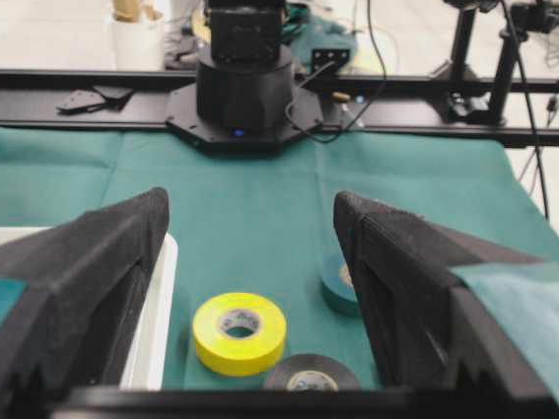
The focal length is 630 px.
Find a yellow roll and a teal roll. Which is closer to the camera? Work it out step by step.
Yellow roll: pixel (231, 355), depth ≈ 47.7 cm
Teal roll: pixel (338, 291), depth ≈ 54.5 cm
Depths: 47.7 < 54.5
Closer: yellow roll
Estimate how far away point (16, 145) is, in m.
0.80
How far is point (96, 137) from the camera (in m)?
0.83
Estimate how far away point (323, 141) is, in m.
0.80
